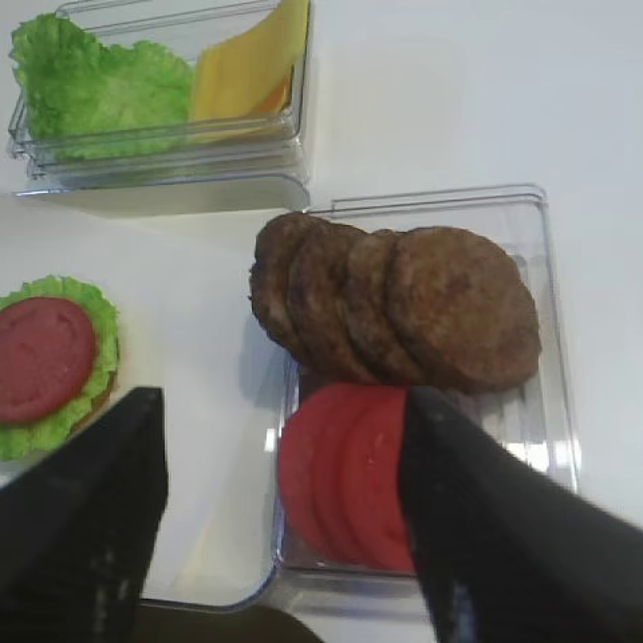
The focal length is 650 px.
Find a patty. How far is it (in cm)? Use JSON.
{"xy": [458, 298], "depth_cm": 33.5}
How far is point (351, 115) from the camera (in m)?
0.46
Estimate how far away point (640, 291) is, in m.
0.36
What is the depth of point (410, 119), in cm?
44.7
